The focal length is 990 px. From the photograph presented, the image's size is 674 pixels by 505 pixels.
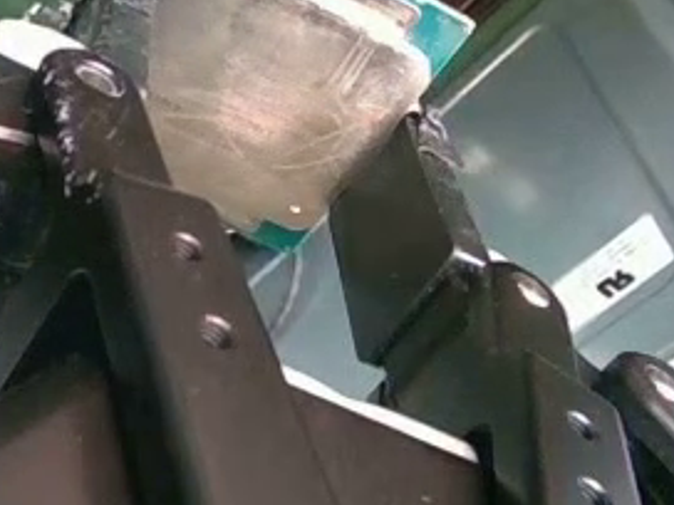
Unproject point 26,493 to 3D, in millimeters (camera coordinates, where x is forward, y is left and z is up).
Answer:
(65, 21, -16)

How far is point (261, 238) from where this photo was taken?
0.539 ft

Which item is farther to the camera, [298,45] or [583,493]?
[298,45]

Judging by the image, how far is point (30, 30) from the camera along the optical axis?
11.9cm

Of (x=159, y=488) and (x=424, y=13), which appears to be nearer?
(x=159, y=488)

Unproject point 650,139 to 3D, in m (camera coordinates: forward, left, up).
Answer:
(0.256, -0.077, 0.029)

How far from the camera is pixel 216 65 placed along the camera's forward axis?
0.14 meters

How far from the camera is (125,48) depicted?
0.12 m

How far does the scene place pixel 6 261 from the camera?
106 millimetres

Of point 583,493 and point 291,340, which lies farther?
point 291,340

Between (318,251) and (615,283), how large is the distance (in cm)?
13.0

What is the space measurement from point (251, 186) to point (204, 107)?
0.02 metres

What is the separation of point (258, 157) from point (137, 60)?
3.2cm

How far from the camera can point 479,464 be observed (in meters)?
0.10

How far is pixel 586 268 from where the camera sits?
25.3cm

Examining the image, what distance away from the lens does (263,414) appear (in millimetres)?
74

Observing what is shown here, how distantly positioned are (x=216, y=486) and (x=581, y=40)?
0.830ft

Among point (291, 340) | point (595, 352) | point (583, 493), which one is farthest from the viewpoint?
point (291, 340)

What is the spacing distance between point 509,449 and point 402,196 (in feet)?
0.18

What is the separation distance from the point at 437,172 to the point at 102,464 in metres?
0.08

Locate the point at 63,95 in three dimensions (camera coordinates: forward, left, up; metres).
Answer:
(0.102, 0.029, 0.017)

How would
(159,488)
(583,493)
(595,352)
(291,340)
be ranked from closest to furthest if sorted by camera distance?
1. (159,488)
2. (583,493)
3. (595,352)
4. (291,340)

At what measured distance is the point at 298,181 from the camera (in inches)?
6.15
